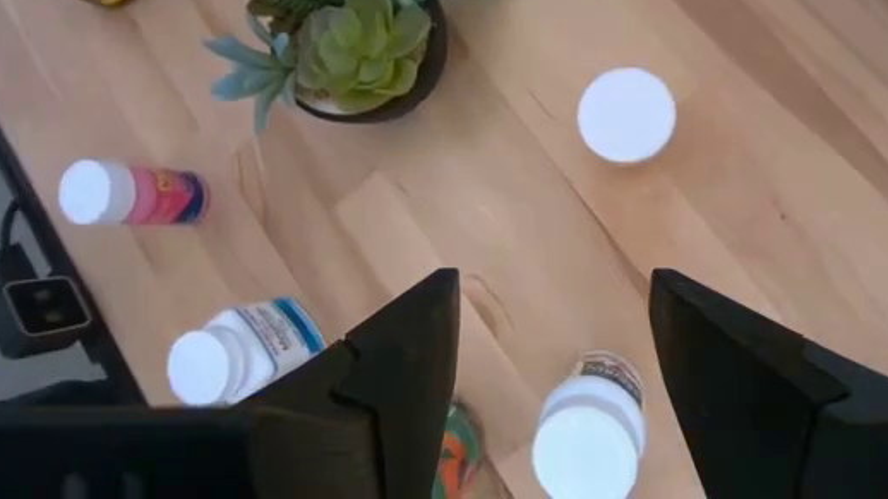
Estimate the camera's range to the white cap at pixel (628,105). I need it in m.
0.259
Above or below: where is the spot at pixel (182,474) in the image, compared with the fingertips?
below
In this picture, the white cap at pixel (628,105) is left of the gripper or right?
right
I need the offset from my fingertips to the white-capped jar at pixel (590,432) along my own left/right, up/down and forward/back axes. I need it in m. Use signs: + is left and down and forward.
[-0.023, +0.117, +0.085]
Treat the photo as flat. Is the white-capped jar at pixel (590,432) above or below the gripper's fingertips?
below
